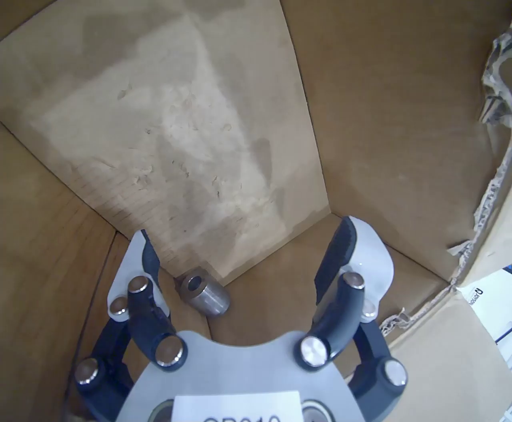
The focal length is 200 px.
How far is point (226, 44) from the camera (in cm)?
14.8
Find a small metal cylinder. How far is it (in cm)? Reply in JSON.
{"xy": [204, 296], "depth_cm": 21.8}
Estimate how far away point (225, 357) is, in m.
0.061
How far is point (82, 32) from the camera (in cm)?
11.3
